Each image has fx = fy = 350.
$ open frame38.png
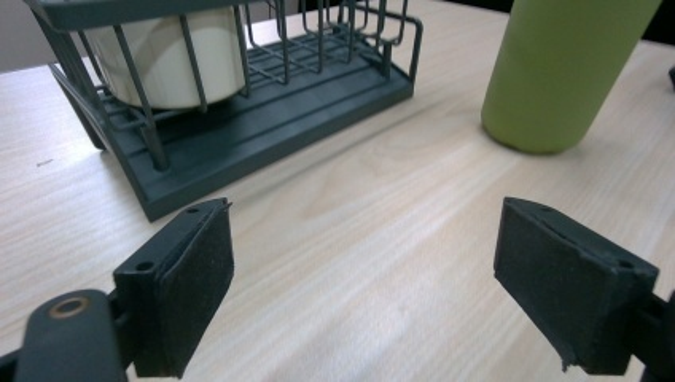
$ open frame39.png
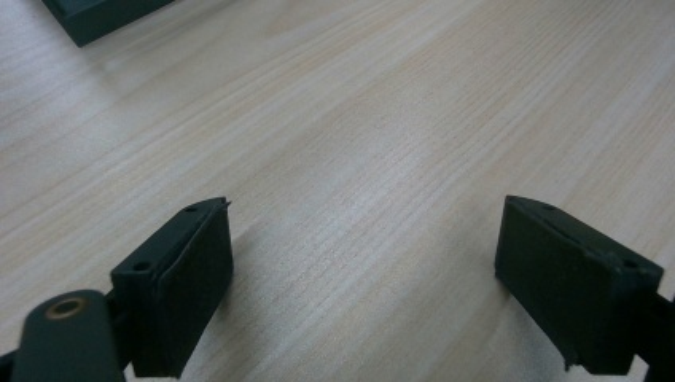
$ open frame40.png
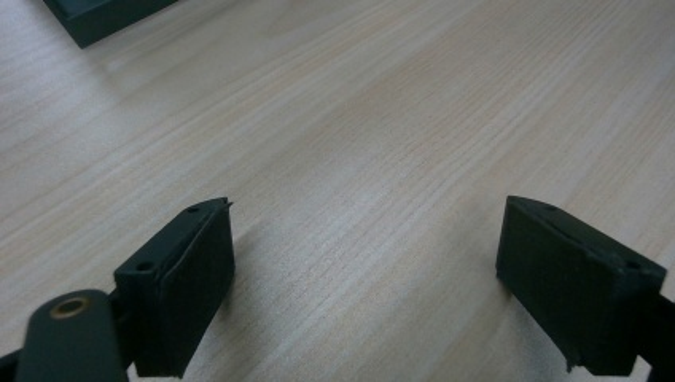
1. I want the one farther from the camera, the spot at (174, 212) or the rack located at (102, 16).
rack located at (102, 16)
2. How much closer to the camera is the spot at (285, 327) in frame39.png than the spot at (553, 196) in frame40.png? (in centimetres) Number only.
2.1
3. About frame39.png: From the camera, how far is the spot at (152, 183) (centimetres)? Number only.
11.8
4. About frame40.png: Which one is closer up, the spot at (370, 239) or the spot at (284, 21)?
spot at (370, 239)
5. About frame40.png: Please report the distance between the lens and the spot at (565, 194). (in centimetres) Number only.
11.7
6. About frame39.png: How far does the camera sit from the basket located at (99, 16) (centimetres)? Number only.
14.8
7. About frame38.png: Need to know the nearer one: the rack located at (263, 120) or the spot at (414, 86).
rack located at (263, 120)
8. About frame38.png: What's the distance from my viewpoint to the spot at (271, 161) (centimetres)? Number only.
22.2
